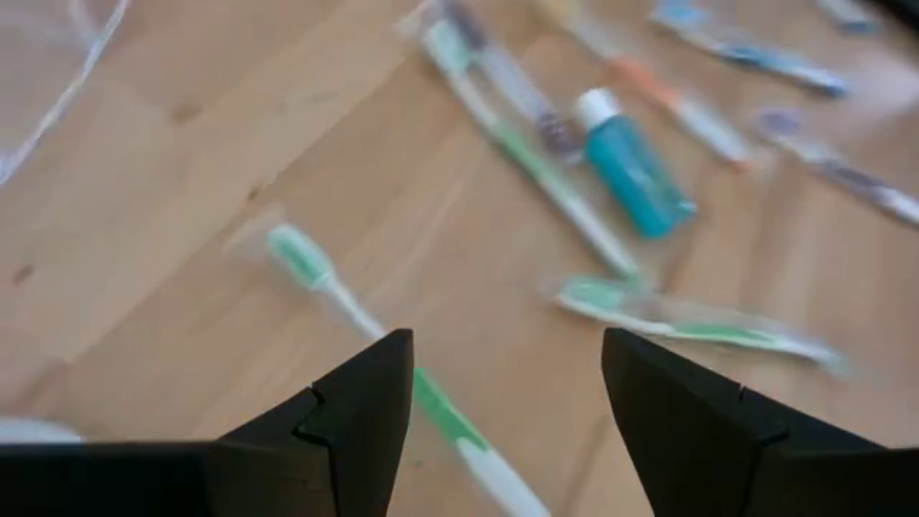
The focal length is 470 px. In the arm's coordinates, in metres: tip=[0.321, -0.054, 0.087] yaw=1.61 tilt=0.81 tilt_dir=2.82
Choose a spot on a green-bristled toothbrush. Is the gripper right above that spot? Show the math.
Green-bristled toothbrush: pixel (295, 252)
Where the gripper would land: (409, 392)
Error right in the picture ≈ -0.052 m
Error up in the picture ≈ 0.058 m
Picture right, in the arm's axes = (cos(yaw), sin(yaw)) = (cos(1.61), sin(1.61)) = (-0.039, 0.999)
Picture up, in the arm's axes = (-sin(yaw), cos(yaw)) = (-0.999, -0.039)
Move = error right × picture right + error up × picture up = -0.052 × (-0.039, 0.999) + 0.058 × (-0.999, -0.039) = (-0.056, -0.054) m
New position = tip + move = (0.321, -0.054) + (-0.056, -0.054) = (0.265, -0.108) m
Length of the move = √((-0.056)² + (-0.054)²) = 0.078 m
Lined up (within 0.02 m)? 0.078 ≥ 0.02, so no
